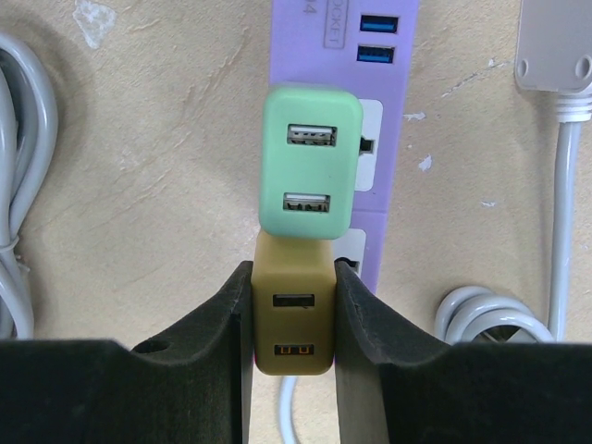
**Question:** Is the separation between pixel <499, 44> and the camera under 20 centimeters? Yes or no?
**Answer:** yes

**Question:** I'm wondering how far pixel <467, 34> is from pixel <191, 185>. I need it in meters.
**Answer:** About 0.134 meters.

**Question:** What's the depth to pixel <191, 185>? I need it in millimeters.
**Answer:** Roughly 186 millimeters from the viewpoint.

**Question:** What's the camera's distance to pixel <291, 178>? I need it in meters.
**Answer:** Roughly 0.105 meters from the viewpoint.

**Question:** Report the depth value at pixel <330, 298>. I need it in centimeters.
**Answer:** I'd say 11.4 centimeters.

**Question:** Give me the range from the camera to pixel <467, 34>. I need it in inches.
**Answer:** I'd say 6.3 inches.

